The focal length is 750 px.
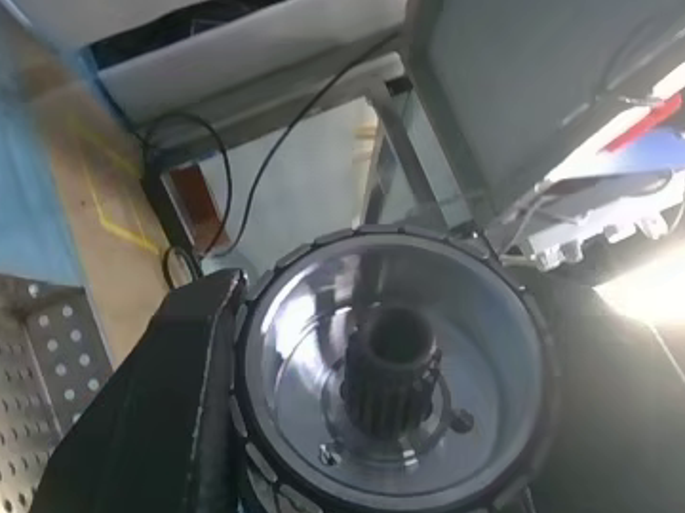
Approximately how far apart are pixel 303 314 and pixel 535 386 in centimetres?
2.5

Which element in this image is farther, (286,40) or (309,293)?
(286,40)

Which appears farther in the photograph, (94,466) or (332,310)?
(332,310)

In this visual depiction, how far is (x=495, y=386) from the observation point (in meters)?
0.079

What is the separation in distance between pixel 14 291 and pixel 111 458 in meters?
0.333

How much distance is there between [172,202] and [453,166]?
1.197 feet

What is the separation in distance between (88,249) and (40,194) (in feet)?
0.264

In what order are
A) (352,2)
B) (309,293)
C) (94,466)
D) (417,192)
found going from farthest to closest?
(417,192), (352,2), (309,293), (94,466)

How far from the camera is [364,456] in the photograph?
0.247 feet

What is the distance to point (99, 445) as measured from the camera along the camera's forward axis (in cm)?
6.3

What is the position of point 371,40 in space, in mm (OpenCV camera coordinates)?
(41, -305, 1053)

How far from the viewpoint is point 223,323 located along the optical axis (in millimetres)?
78

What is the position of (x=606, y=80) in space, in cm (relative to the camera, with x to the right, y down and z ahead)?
(16.1, -10.8, 46.7)

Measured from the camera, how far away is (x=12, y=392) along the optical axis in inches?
14.30

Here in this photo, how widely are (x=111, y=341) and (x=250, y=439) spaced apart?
20.55 inches

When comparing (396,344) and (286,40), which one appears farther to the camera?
(286,40)

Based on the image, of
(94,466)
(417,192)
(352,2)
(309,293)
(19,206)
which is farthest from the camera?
(417,192)

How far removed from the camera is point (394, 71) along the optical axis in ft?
3.714

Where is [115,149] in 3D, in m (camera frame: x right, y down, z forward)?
(-0.262, -0.124, 0.844)

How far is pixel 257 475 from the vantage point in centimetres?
7.4

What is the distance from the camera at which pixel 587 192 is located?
1.014 meters

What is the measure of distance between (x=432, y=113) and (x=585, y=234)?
0.311 meters

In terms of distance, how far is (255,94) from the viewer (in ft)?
3.416
